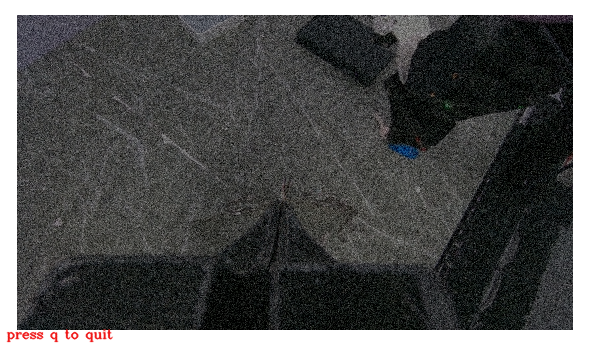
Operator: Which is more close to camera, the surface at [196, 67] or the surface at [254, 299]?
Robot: Pretty sure it's the surface at [254, 299].
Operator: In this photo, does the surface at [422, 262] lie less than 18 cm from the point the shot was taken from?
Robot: no
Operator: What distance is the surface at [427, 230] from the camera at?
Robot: Maybe 39.5 cm.
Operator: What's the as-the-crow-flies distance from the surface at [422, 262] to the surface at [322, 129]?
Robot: Just about 23.9 cm.
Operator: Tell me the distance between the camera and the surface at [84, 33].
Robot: Around 50.6 cm.
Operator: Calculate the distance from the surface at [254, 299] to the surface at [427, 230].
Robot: Close to 40.0 cm.
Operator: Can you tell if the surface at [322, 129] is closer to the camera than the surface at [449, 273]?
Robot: no
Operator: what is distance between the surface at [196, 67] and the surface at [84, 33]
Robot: Roughly 22.1 cm.
